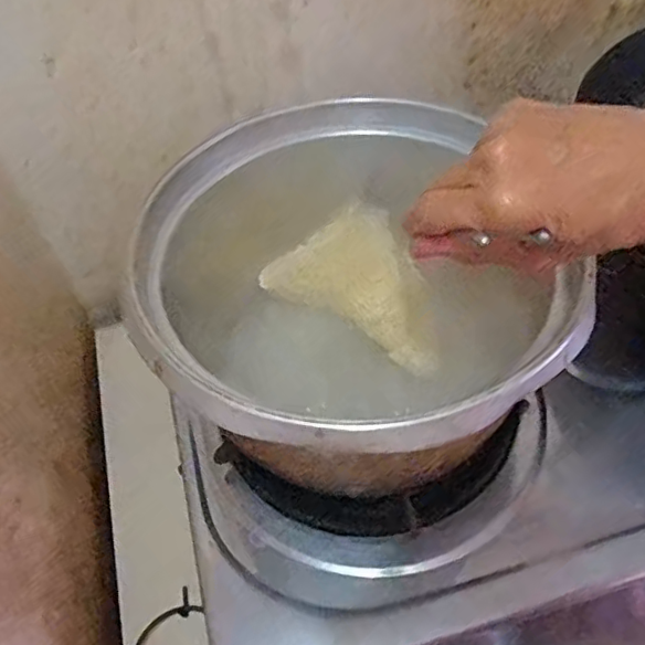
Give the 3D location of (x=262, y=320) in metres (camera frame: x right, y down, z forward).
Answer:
(-0.045, -0.001, 0.469)

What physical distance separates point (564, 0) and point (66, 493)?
61.5cm

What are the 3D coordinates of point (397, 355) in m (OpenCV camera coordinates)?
(0.053, 0.023, 0.453)

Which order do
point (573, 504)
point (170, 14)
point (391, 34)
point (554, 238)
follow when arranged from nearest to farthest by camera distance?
point (554, 238) → point (573, 504) → point (170, 14) → point (391, 34)

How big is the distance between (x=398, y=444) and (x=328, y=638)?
198 millimetres

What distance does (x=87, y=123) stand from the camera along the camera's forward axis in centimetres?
54.4

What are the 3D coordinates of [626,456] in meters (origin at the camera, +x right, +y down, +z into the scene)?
(0.219, 0.096, 0.454)

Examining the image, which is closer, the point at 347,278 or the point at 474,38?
the point at 347,278

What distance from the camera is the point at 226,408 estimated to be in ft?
0.930

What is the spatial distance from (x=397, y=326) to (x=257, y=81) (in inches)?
10.39

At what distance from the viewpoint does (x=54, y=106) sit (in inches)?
20.62

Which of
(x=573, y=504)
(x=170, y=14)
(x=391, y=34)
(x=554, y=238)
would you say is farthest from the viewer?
(x=391, y=34)

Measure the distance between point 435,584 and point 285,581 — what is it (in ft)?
0.320

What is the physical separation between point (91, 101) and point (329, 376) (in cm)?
31.0

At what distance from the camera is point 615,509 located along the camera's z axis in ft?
1.447

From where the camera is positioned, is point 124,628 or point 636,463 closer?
point 636,463

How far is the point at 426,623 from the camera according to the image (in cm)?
40.2

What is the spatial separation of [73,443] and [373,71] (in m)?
0.430

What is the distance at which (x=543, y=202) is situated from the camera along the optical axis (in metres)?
0.259

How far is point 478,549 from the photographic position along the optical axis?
16.54 inches

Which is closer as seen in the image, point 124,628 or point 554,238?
point 554,238

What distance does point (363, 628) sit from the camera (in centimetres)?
40.4

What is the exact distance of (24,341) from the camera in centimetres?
49.9
